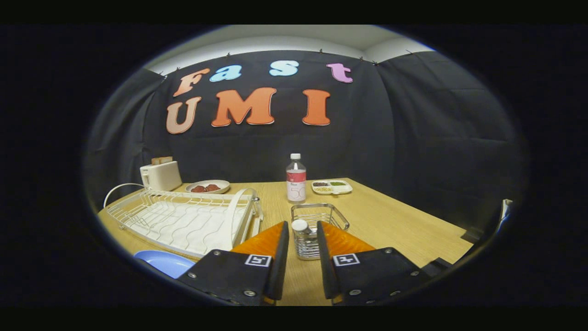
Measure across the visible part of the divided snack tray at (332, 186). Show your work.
Actual size: about 15.8 cm
Opposite edges: (311, 187), (352, 187)
Size in pixels = 352 - 311 = 41 px
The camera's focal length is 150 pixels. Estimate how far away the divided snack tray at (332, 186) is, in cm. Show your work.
Depth = focal length * actual size / size in pixels = 150 * 15.8 / 41 = 57.8 cm
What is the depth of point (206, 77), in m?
0.601
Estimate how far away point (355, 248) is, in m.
0.085
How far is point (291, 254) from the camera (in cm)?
21.4
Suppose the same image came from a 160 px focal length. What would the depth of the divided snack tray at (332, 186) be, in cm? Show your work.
Depth = focal length * actual size / size in pixels = 160 * 15.8 / 41 = 61.7 cm
